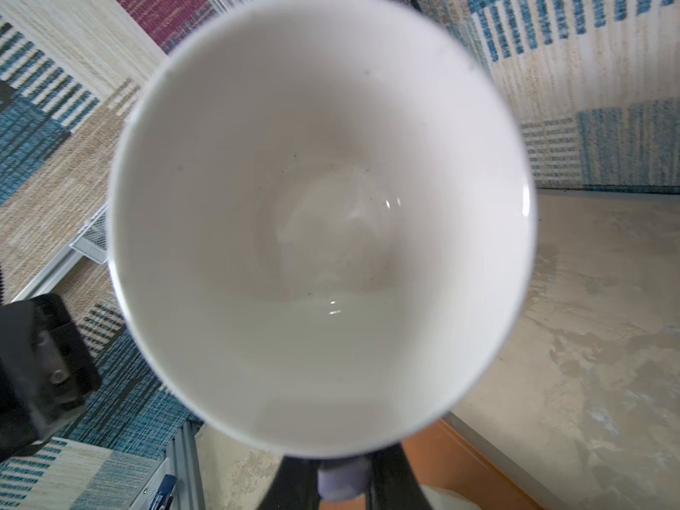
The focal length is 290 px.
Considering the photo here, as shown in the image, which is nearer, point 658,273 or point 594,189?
point 658,273

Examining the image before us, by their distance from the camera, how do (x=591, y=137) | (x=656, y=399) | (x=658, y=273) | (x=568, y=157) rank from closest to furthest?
(x=656, y=399), (x=658, y=273), (x=591, y=137), (x=568, y=157)

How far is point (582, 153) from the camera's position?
37.4cm

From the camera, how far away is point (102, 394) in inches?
23.60

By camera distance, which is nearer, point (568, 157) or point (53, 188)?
point (568, 157)

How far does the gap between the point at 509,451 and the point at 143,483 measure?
0.801m

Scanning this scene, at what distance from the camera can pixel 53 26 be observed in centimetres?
45.6

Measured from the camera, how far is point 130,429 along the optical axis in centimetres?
64.1

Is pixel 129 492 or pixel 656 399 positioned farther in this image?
pixel 129 492

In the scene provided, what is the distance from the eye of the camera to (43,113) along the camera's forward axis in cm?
47.1

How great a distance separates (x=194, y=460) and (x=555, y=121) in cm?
83.6

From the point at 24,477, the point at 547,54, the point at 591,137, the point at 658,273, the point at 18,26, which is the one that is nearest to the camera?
the point at 658,273

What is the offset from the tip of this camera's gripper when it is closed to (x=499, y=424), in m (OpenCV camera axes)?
(0.172, 0.122, 0.215)

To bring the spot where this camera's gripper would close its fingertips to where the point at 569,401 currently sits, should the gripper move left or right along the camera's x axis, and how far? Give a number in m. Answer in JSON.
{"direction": "right", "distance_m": 0.228}

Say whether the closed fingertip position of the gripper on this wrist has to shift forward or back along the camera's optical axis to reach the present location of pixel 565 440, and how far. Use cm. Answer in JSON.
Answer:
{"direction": "forward", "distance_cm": 17.6}

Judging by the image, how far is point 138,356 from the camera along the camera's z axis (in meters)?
0.622

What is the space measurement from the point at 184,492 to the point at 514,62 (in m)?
0.850

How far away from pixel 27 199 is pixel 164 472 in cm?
57.2

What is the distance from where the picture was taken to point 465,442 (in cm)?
31.8

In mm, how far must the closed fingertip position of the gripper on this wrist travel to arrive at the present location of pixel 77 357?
176

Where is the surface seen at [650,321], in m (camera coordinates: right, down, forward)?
(0.304, 0.061, 0.278)

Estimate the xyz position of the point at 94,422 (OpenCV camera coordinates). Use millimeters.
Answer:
(-507, 324, 603)

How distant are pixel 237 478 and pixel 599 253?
0.629 meters

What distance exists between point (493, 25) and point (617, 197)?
254 mm

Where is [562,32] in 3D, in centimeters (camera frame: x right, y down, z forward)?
(23.3, -21.7, 29.4)

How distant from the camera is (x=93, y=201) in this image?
20.76 inches

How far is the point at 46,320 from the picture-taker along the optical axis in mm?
165
